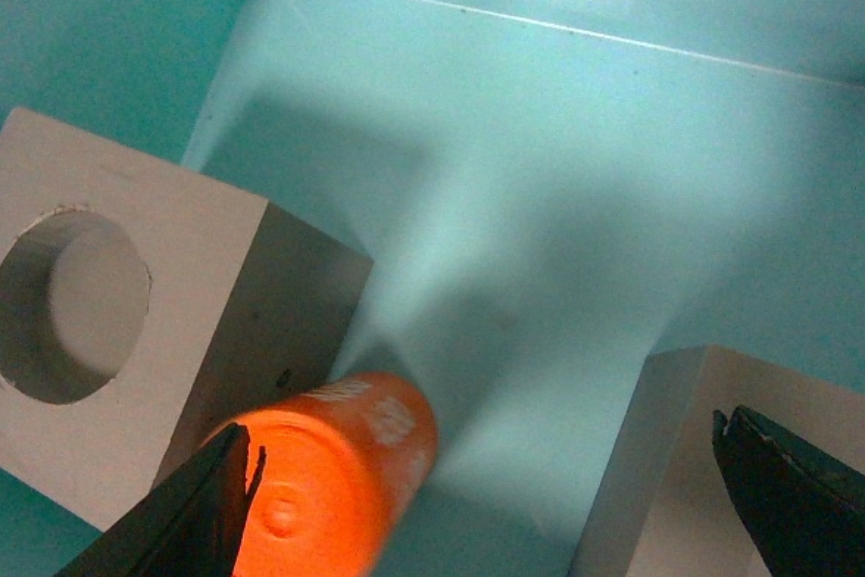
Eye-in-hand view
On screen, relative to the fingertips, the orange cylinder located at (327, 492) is lower.
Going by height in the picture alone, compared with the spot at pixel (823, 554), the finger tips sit higher.
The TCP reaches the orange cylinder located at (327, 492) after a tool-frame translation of 3 cm left, 3 cm down and 1 cm forward.
